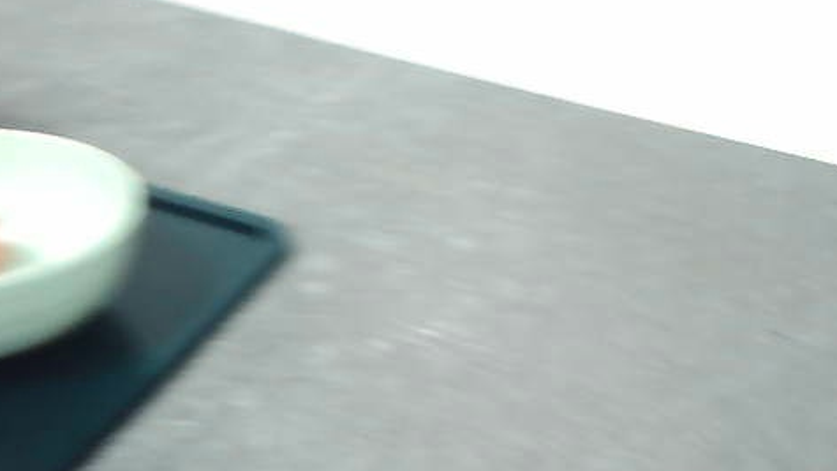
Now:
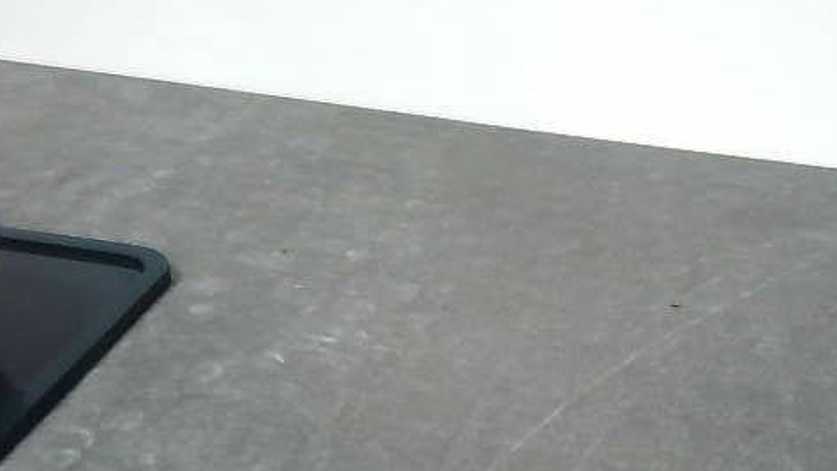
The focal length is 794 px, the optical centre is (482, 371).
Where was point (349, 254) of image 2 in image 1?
[458, 243]
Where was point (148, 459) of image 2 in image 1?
[259, 439]
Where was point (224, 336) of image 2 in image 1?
[334, 317]
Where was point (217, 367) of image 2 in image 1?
[326, 351]
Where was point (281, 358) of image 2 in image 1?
[385, 348]
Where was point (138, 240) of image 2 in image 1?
[260, 207]
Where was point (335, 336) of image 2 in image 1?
[437, 329]
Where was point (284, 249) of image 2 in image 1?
[394, 230]
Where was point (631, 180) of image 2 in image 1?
[743, 186]
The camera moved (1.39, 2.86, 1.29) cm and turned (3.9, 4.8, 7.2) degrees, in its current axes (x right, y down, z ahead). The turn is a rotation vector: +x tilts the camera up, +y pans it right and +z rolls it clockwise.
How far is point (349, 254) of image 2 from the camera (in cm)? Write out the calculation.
Same point in image 1: (458, 243)
Lens distortion: small
With the camera's turn undone = (458, 243) rotated by (-3.9, -4.8, -7.2) degrees = (379, 305)
Disparity in y = 305 − 254 = 51 px
Pixels from centre = 305 − 371 = -66 px
Depth = (focal length × move down − pixels from centre × move ahead) ÷ disparity = (794 × 2.86 − (-66) × 1.29) ÷ 51 = (2270.84 − (-85.14)) ÷ 51 = 2355.98 ÷ 51 = 46.2 cm
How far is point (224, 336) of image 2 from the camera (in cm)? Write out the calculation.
Same point in image 1: (334, 317)
Lens distortion: small
With the camera's turn undone = (334, 317) rotated by (-3.9, -4.8, -7.2) degrees = (262, 394)
Disparity in y = 394 − 336 = 58 px
Pixels from centre = 394 − 371 = 23 px
Depth = (focal length × move down − pixels from centre × move ahead) ÷ disparity = (794 × 2.86 − 23 × 1.29) ÷ 58 = (2270.84 − 29.67) ÷ 58 = 2241.17 ÷ 58 = 38.6 cm
